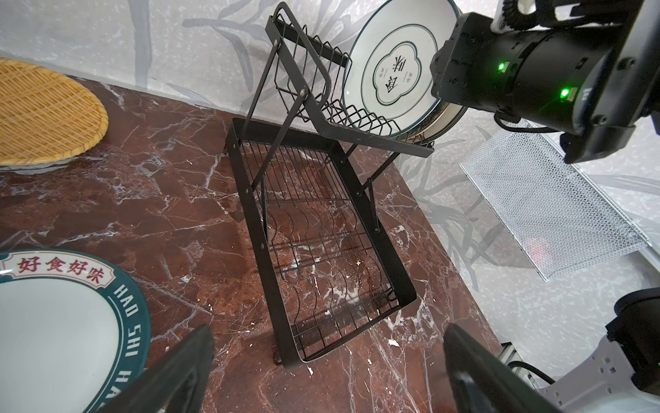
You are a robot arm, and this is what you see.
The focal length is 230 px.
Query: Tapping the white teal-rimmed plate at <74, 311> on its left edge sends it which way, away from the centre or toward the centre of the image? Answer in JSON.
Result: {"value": "toward the centre"}
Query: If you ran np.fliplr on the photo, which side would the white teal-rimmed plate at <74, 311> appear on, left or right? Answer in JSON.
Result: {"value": "right"}
